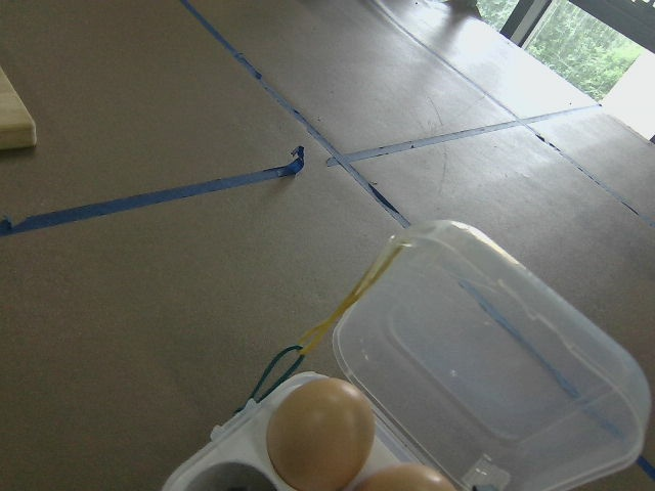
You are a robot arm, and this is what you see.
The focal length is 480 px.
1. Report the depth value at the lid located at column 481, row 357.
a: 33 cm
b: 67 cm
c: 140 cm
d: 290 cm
a
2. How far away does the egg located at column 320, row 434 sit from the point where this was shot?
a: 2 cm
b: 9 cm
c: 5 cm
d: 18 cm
d
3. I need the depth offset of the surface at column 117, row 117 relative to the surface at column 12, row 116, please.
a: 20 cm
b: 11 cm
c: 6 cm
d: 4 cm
c
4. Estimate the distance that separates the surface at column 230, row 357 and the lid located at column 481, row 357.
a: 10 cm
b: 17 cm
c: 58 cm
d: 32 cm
b
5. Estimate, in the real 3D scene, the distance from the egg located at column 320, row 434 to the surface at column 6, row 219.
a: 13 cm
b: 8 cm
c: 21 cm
c
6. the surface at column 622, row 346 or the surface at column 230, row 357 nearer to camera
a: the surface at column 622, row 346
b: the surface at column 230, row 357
b
